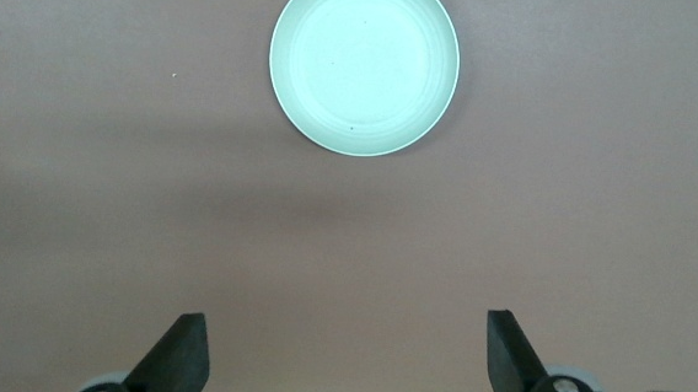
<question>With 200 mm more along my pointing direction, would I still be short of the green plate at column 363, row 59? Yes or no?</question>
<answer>Yes.</answer>
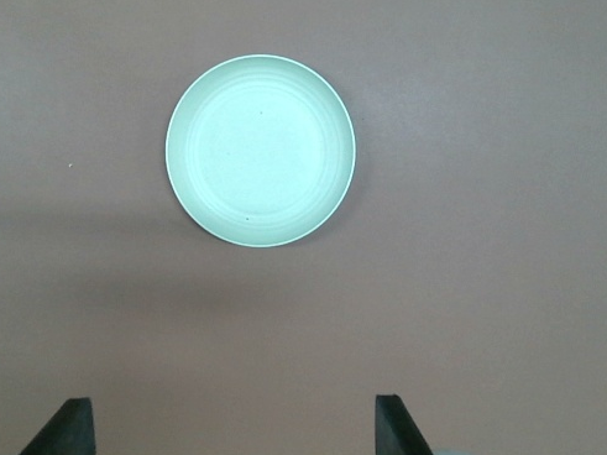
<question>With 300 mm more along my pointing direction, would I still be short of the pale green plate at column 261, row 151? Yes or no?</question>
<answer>Yes.</answer>
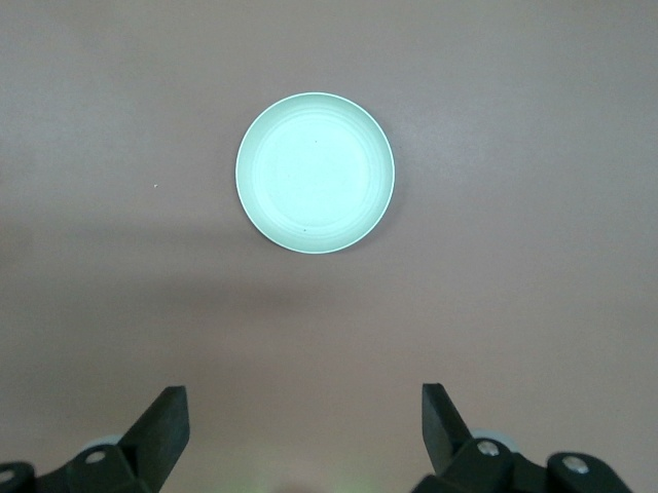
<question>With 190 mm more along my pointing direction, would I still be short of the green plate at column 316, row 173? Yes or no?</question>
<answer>Yes.</answer>
